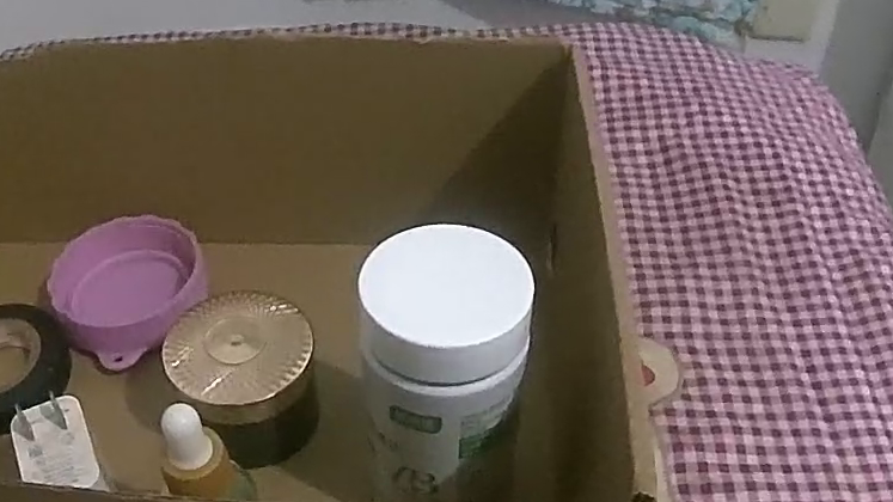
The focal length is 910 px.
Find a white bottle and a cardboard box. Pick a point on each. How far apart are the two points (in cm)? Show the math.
White bottle: at (446, 294), depth ≈ 25.3 cm
Cardboard box: at (293, 148), depth ≈ 38.7 cm
Difference across the image ≈ 9.0 cm
Depth difference = 38.7 - 25.3 = 13.4 cm
Total distance = sqrt(difference across the image^2 + depth difference^2) = sqrt(9.0^2 + 13.4^2) = 16.1 cm
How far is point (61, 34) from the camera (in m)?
1.06
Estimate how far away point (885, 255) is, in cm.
41.0
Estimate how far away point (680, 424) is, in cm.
35.3
